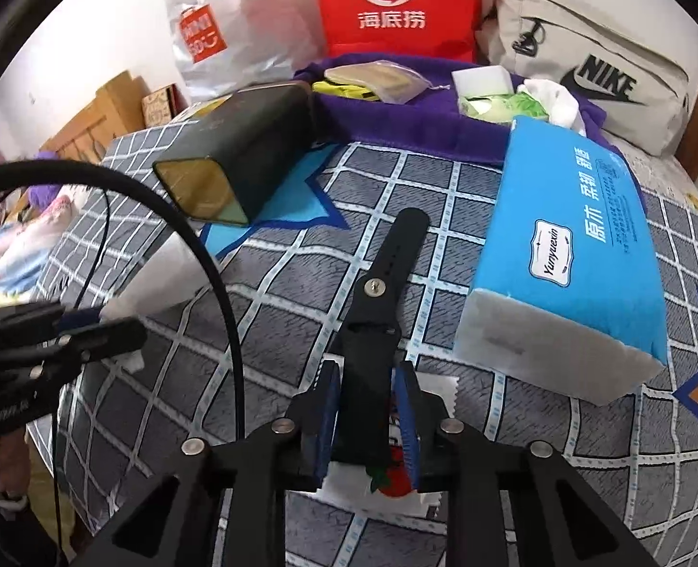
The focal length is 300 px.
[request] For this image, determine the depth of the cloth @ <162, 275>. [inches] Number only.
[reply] 6
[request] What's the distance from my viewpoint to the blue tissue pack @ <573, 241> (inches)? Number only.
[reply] 3
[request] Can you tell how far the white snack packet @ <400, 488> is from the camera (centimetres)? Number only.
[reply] 10
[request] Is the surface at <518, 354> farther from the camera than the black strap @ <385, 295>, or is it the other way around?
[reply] black strap @ <385, 295>
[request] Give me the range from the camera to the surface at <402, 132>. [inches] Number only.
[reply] 8
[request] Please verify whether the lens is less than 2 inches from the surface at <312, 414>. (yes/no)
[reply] no
